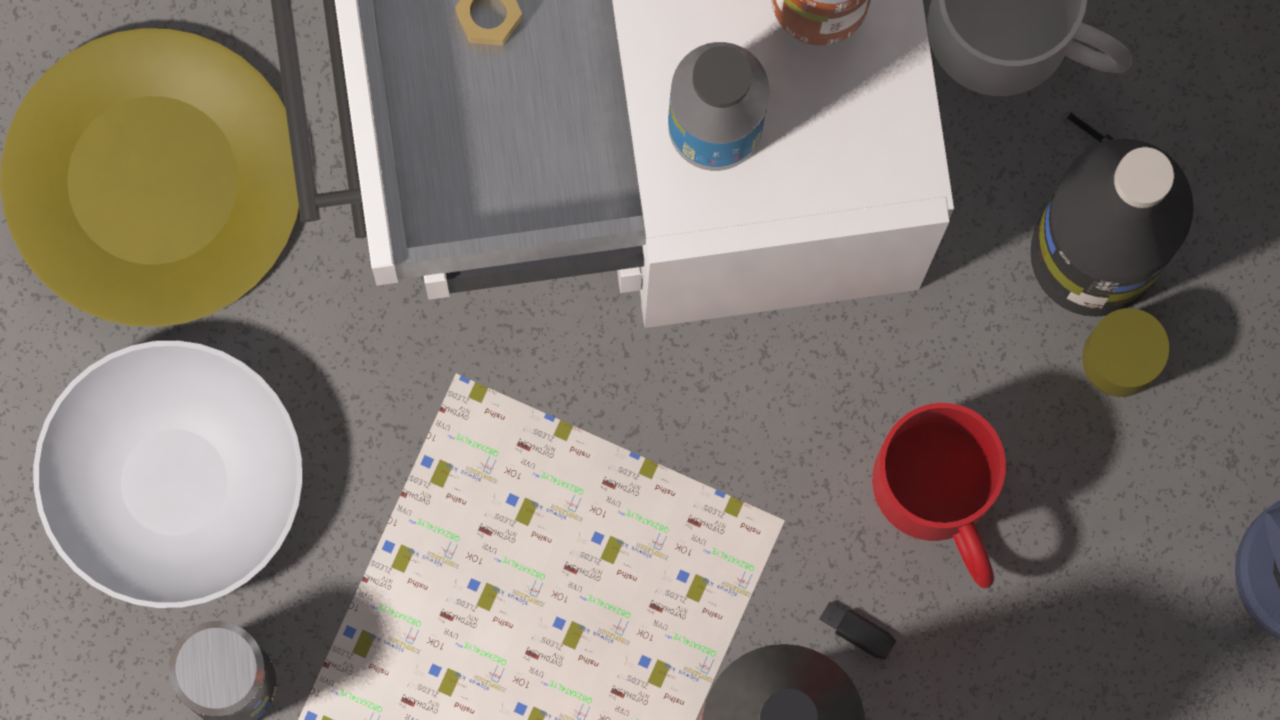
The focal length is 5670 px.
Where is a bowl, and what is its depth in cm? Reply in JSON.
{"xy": [167, 474], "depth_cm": 329.5}
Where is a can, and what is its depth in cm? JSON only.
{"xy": [222, 673], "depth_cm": 315.2}
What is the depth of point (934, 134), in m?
3.044
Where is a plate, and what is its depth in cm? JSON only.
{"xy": [149, 177], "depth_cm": 331.6}
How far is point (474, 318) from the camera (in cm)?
331.2
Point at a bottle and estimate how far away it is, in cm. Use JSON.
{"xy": [717, 106], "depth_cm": 289.4}
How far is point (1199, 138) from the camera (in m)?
3.328
